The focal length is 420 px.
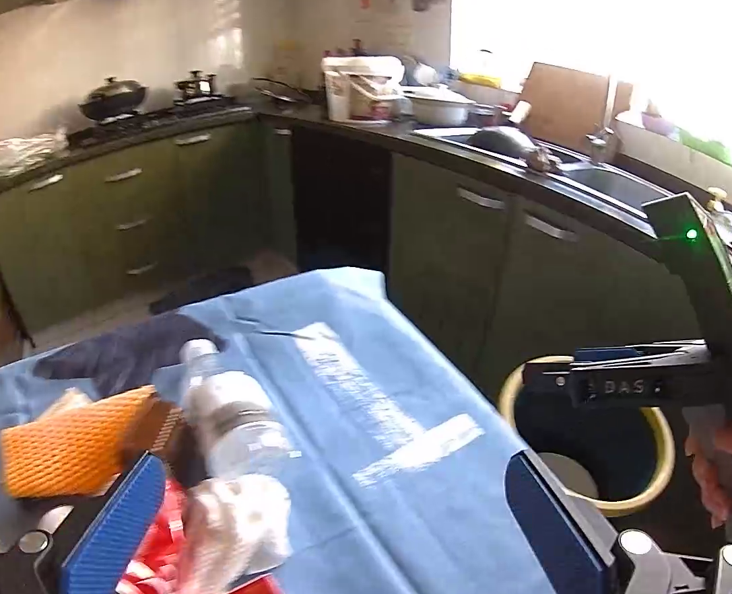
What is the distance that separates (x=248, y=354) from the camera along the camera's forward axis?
0.42 metres

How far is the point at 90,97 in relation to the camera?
1.34m

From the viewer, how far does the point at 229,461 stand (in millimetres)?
255

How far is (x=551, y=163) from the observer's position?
807 millimetres

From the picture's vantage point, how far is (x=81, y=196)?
1.36 meters

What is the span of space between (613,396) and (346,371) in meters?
0.27

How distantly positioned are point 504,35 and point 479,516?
167.3 centimetres

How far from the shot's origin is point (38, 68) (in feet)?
4.33

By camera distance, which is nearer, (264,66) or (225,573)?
(225,573)

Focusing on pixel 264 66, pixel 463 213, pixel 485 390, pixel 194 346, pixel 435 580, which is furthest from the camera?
pixel 264 66

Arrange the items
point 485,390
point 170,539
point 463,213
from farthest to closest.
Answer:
point 485,390
point 463,213
point 170,539

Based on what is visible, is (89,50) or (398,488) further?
(89,50)

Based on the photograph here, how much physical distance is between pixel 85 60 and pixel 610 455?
8.003 ft

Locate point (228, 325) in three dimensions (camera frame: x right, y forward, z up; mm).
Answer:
(-152, 442, -31)

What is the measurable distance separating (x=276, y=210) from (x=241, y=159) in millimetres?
294

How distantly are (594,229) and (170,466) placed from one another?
75.7 centimetres

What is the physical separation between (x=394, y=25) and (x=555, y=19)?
0.75 meters

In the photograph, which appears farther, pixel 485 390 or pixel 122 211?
pixel 122 211

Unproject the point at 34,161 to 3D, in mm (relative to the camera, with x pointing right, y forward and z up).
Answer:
(-1336, 1233, 609)

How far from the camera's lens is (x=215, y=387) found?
0.31 m

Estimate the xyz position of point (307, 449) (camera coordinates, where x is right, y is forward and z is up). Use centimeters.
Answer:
(-4.8, 32.8, -12.7)

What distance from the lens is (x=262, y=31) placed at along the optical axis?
1967 millimetres

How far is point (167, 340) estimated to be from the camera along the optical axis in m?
0.41
